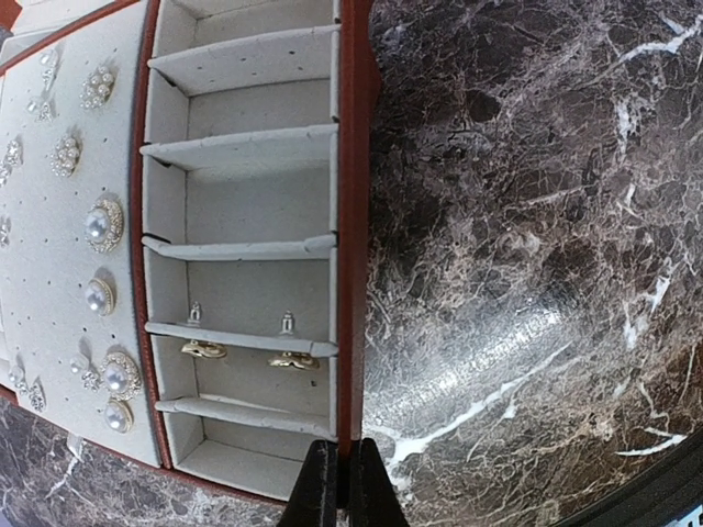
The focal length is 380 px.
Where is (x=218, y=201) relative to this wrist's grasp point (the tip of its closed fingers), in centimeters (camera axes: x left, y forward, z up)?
(3.3, 0.1, 6.8)

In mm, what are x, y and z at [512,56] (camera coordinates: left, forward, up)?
(-83, 151, 101)

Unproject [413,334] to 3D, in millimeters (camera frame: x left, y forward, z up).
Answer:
(-35, 178, -34)

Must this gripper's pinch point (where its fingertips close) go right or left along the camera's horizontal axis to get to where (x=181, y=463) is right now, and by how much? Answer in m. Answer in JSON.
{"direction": "left", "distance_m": 0.046}

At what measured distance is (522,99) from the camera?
0.153 m

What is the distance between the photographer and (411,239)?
0.566 ft

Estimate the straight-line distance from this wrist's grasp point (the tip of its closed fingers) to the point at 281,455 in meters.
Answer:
0.017

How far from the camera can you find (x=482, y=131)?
16.0cm

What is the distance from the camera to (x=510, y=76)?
0.501 ft

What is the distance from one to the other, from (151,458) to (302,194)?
0.280 ft

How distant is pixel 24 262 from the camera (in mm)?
91

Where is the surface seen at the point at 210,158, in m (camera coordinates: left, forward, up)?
(0.032, 0.087, 0.026)

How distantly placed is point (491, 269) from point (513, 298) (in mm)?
18

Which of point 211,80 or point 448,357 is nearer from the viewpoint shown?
point 211,80

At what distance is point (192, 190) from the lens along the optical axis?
96mm

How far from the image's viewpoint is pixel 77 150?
0.083 m

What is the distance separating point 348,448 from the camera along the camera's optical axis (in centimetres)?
7.8

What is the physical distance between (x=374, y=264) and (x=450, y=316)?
4.5 cm

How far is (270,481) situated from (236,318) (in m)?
0.045

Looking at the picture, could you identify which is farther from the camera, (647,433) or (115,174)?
(647,433)

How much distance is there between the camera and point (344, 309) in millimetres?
72

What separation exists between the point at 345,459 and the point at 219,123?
9.1 cm

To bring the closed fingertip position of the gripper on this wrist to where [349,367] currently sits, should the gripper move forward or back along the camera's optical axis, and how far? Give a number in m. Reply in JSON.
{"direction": "back", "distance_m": 0.020}

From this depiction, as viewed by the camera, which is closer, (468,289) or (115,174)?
(115,174)

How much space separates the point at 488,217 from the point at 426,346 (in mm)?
68
